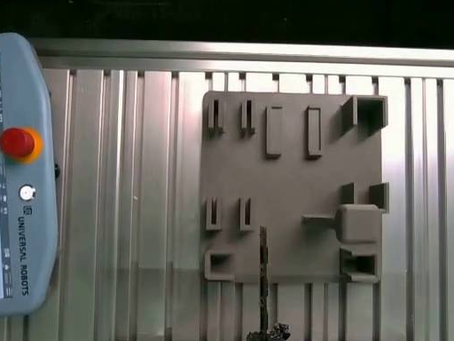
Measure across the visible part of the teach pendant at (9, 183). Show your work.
Physical span ≈ 29.4 cm
Edge pixels: (9, 33), (9, 315)
Apparent span = 315 - 33 = 282 px
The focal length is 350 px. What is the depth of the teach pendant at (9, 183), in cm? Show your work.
Depth = focal length * physical span / apparent span = 350 * 29.4 / 282 = 36.5 cm
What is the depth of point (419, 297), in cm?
40.6
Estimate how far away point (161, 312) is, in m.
0.397
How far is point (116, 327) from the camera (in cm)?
39.5
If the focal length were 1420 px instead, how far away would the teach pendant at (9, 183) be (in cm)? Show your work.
Depth = focal length * physical span / apparent span = 1420 * 29.4 / 282 = 148.0 cm
